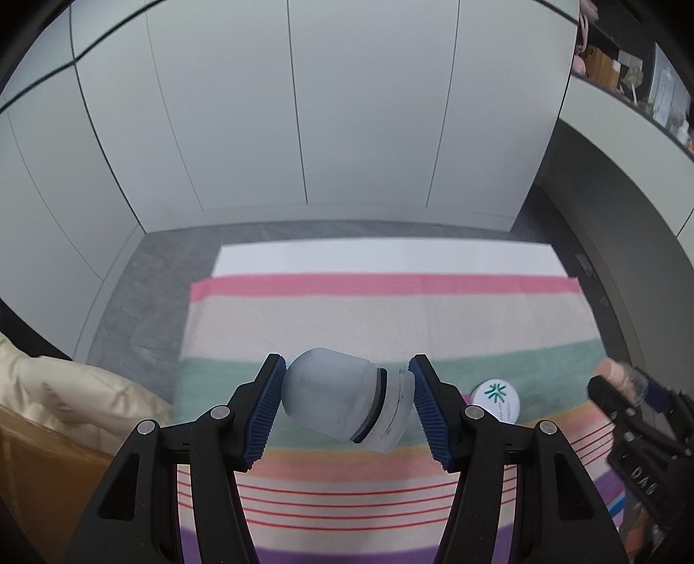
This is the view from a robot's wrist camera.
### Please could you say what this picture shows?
It shows a two-fingered robotic gripper with a pale, translucent object between its fingers, above a striped covering.

### What's the camera's distance to the striped cloth at pixel (391, 316) (centimetres)?
28.7

### What distance separates the point at pixel (342, 401) from the camera (centimetres)?
9.9

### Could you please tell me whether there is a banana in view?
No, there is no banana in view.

### distance from camera to the green logo at pixel (496, 398) (centimetres)?
21.5

### Is the gap between the camera and the point at pixel (382, 260) smaller than 40 centimeters? (yes/no)
yes

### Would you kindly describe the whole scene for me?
A black gripper with blue pads on its fingers is over a surface covered with colourful stripes, with a pale, translucent rounded object between the fingers. A white round item with a green mark lies nearby, and part of another black mechanism is visible at the right edge. Pale panels and a grey floor are in the background.

